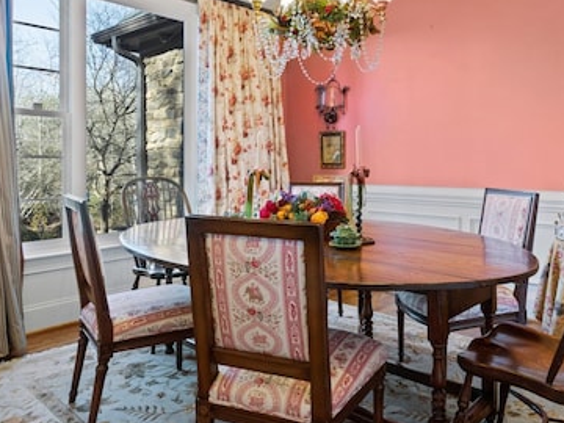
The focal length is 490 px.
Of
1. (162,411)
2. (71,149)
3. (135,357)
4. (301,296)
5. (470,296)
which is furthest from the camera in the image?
(71,149)

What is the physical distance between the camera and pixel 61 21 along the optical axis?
355 cm

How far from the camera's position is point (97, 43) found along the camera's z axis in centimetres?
376

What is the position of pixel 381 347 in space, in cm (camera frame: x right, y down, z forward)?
(37, 50, 181)

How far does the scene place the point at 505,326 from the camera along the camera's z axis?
77.0 inches

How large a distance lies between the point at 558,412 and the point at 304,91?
3.62 m

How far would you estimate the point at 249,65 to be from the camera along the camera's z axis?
4418 mm

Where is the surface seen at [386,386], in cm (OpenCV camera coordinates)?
(54, 89, 253)

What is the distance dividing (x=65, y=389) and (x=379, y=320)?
1917 millimetres

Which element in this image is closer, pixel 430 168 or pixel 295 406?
pixel 295 406

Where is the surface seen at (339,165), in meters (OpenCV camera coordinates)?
(0.57, -0.45, 4.67)

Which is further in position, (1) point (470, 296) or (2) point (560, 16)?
(2) point (560, 16)

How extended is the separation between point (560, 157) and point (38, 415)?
337cm

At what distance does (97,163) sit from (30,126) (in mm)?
514

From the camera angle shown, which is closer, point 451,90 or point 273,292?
point 273,292

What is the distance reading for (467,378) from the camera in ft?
5.67

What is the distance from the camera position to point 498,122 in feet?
11.5

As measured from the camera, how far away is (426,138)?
156 inches

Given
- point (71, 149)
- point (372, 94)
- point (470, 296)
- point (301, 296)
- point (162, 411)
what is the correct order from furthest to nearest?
point (372, 94) → point (71, 149) → point (162, 411) → point (470, 296) → point (301, 296)

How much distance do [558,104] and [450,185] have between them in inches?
40.7

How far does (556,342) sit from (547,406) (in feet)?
1.86

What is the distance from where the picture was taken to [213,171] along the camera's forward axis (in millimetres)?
4283

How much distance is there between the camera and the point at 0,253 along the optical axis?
121 inches
